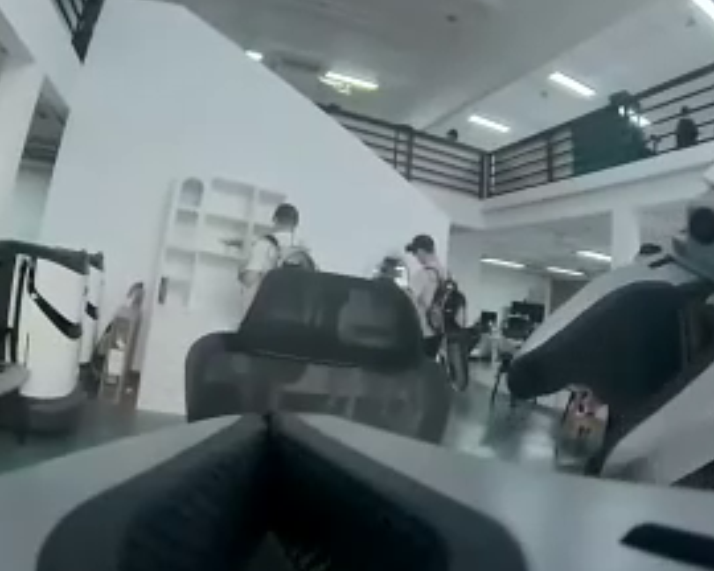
* **lens-to-point at 421,223 distance:** 14.0 feet.
* **excess range of the point at 387,64 relative to the point at 236,56:** 12.3 feet.
* **the point at 181,323 camera depth:** 9.6 feet.
* **depth reading for the point at 366,228:** 13.0 feet.
* **depth to the point at 128,236:** 9.9 feet.
* **the point at 387,64 to the point at 421,223 straight line:** 15.0 feet.
* **the point at 128,236 / the point at 366,228 distance:** 7.4 feet.
